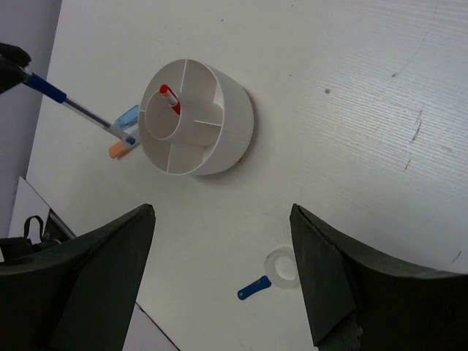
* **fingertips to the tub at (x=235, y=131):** 21.5 centimeters.
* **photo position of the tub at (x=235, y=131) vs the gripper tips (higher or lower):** Higher.
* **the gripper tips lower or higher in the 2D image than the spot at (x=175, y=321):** Higher.
